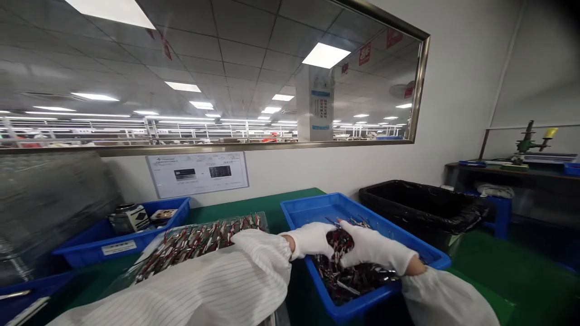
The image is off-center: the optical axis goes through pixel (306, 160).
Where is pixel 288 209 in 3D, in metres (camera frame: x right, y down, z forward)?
(-0.065, 0.239, 0.525)

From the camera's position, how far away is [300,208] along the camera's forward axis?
0.54 meters

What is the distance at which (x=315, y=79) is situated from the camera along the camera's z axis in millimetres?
2358

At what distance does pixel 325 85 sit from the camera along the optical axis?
8.358 feet

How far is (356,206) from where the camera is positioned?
18.93 inches

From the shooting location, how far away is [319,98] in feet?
8.73

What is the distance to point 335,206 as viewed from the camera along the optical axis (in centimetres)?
57.5

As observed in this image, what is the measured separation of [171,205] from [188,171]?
172mm

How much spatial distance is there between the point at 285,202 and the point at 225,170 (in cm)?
31.7

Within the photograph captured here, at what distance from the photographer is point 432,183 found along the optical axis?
1.46 meters

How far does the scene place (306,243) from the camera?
0.23 m

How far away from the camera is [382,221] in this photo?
0.38 meters

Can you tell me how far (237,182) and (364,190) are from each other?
2.392 feet

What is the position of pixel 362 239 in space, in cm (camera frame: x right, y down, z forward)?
(10.2, 18.9, 25.8)

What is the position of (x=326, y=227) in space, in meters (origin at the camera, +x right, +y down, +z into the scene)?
(0.042, 0.182, 0.293)
